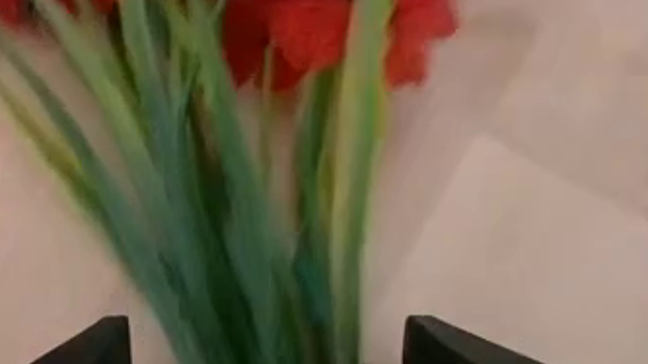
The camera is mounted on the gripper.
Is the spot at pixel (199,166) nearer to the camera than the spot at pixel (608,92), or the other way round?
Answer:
The spot at pixel (199,166) is nearer the lens.
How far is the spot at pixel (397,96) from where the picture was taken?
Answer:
About 147 millimetres.
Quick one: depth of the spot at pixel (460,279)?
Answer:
Somewhere near 132 millimetres.
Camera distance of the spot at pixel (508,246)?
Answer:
Roughly 136 millimetres from the viewpoint.
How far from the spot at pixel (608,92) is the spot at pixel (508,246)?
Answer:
Roughly 43 millimetres.
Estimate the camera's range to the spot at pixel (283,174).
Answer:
It's about 129 millimetres away.
